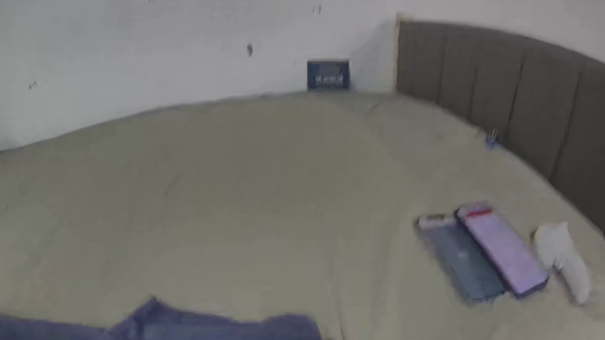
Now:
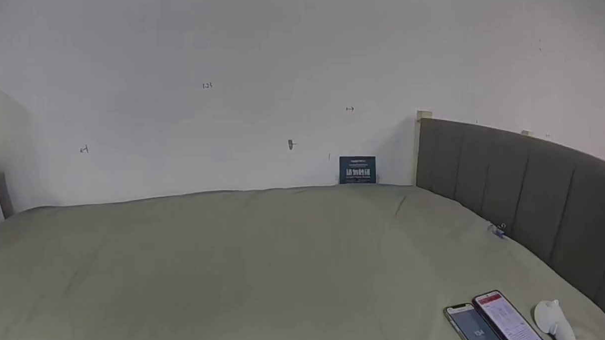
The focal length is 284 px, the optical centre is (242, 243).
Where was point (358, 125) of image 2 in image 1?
[327, 27]
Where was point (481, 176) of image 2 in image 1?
[468, 78]
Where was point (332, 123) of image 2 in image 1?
[297, 25]
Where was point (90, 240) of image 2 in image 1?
[31, 173]
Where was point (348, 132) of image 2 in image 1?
[316, 36]
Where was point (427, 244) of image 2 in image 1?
[400, 146]
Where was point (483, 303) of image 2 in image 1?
[469, 217]
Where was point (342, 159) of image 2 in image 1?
[310, 64]
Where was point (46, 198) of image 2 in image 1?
[4, 142]
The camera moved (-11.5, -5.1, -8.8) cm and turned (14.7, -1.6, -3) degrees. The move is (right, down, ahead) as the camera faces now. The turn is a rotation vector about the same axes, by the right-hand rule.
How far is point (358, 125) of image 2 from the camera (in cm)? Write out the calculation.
Same point in image 1: (327, 27)
Lens distortion: too large to triangulate
Depth ≈ 112.2 cm
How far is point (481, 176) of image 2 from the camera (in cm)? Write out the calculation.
Same point in image 1: (468, 78)
Lens distortion: too large to triangulate
Depth ≈ 66.2 cm
